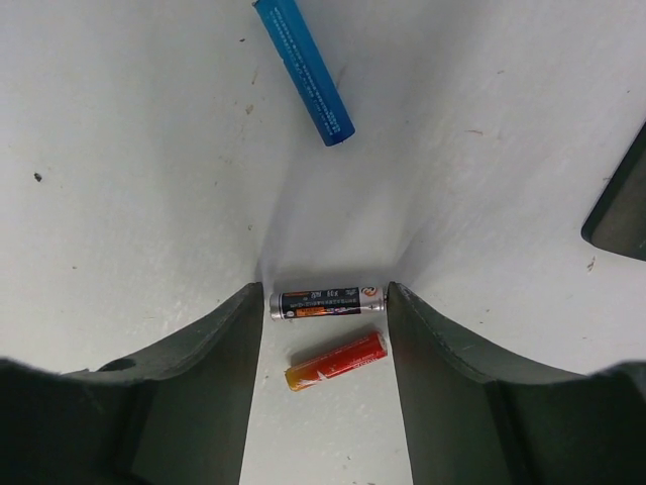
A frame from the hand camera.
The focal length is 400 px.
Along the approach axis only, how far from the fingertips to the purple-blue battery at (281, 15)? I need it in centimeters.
2.9 centimeters

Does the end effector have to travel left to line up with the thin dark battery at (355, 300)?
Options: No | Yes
No

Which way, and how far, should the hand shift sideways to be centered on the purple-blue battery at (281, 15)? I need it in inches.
left 0.4 inches

